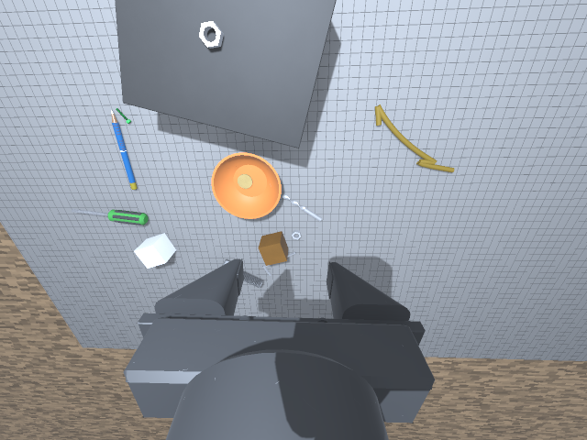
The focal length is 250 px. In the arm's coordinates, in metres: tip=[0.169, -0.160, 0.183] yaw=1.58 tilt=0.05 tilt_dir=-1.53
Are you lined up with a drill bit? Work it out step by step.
Drill bit: at (303, 208)
Where the gripper would land: (296, 170)
Error right in the image ≈ 0.012 m
Error up in the image ≈ -0.056 m
Image right, in the arm's axes = (cos(yaw), sin(yaw)) = (cos(1.58), sin(1.58)) = (-0.009, 1.000)
Image up, in the arm's axes = (-sin(yaw), cos(yaw)) = (-1.000, -0.009)
Move = error right * image right + error up * image up = 0.012 * (-0.009, 1.000) + (-0.056) * (-1.000, -0.009) = (0.056, 0.013) m
Target = tip + move = (0.169, -0.160) + (0.056, 0.013) = (0.225, -0.147) m
Length of the move = sqrt(0.056^2 + 0.013^2) = 0.057 m
Lined up (within 0.02 m)? 0.057 >= 0.02, so no
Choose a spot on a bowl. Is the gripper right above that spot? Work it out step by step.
Bowl: at (249, 197)
Where the gripper would land: (296, 170)
Error right in the image ≈ -0.067 m
Error up in the image ≈ -0.043 m
Image right, in the arm's axes = (cos(yaw), sin(yaw)) = (cos(1.58), sin(1.58)) = (-0.009, 1.000)
Image up, in the arm's axes = (-sin(yaw), cos(yaw)) = (-1.000, -0.009)
Move = error right * image right + error up * image up = -0.067 * (-0.009, 1.000) + (-0.043) * (-1.000, -0.009) = (0.044, -0.067) m
Target = tip + move = (0.169, -0.160) + (0.044, -0.067) = (0.213, -0.227) m
Length of the move = sqrt(0.044^2 + (-0.067)^2) = 0.080 m
Lined up (within 0.02 m)? 0.080 >= 0.02, so no
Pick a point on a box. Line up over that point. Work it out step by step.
Box: at (231, 74)
Where the gripper would land: (296, 170)
Error right in the image ≈ -0.062 m
Error up in the image ≈ 0.109 m
Image right, in the arm's axes = (cos(yaw), sin(yaw)) = (cos(1.58), sin(1.58)) = (-0.009, 1.000)
Image up, in the arm's axes = (-sin(yaw), cos(yaw)) = (-1.000, -0.009)
Move = error right * image right + error up * image up = -0.062 * (-0.009, 1.000) + 0.109 * (-1.000, -0.009) = (-0.108, -0.063) m
Target = tip + move = (0.169, -0.160) + (-0.108, -0.063) = (0.061, -0.223) m
Length of the move = sqrt((-0.108)^2 + (-0.063)^2) = 0.125 m
Lined up already (within 0.02 m)? 0.125 >= 0.02, so no
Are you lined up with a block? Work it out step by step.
Block: at (273, 248)
Where the gripper would land: (296, 170)
Error right in the image ≈ -0.027 m
Error up in the image ≈ -0.110 m
Image right, in the arm's axes = (cos(yaw), sin(yaw)) = (cos(1.58), sin(1.58)) = (-0.009, 1.000)
Image up, in the arm's axes = (-sin(yaw), cos(yaw)) = (-1.000, -0.009)
Move = error right * image right + error up * image up = -0.027 * (-0.009, 1.000) + (-0.110) * (-1.000, -0.009) = (0.110, -0.026) m
Target = tip + move = (0.169, -0.160) + (0.110, -0.026) = (0.279, -0.186) m
Length of the move = sqrt(0.110^2 + (-0.026)^2) = 0.113 m
Lined up (within 0.02 m)? 0.113 >= 0.02, so no
